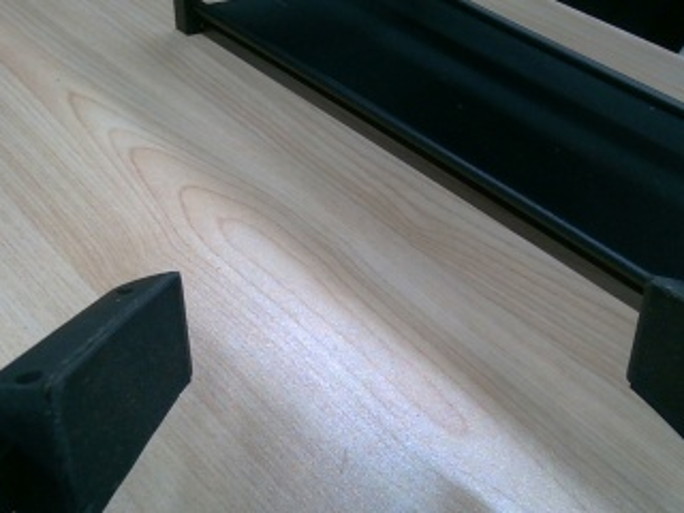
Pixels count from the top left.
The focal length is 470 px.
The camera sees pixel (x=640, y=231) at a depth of two hundred fifty-six millimetres.
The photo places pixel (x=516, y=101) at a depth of three hundred forty-five millimetres.
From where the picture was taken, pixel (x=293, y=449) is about one hundred sixty-one millimetres away.
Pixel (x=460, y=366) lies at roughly one hundred ninety-seven millimetres from the camera.
